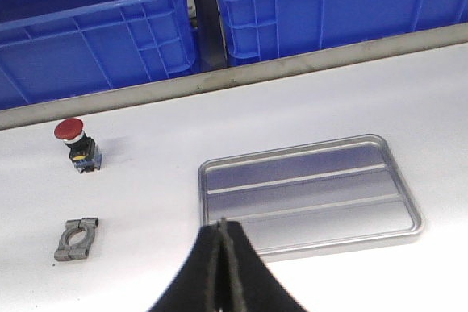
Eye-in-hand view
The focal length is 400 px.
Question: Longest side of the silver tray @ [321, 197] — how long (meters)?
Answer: approx. 0.230 m

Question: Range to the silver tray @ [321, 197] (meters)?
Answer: approx. 0.458 m

